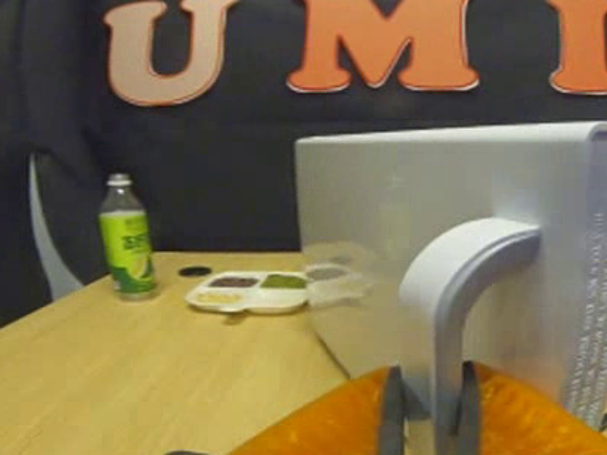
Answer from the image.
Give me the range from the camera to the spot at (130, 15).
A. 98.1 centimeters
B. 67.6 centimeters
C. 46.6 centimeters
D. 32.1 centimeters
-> A.
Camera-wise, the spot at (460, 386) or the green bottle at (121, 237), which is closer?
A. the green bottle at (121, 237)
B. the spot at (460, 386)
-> B.
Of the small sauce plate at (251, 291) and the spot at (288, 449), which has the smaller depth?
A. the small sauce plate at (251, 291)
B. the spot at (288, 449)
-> B.
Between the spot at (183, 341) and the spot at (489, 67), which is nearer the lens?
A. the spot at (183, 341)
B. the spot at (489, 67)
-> A.
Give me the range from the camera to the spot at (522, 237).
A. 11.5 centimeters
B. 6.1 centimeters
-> A.
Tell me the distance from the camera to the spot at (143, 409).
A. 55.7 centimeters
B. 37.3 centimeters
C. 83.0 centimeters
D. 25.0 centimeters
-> B.
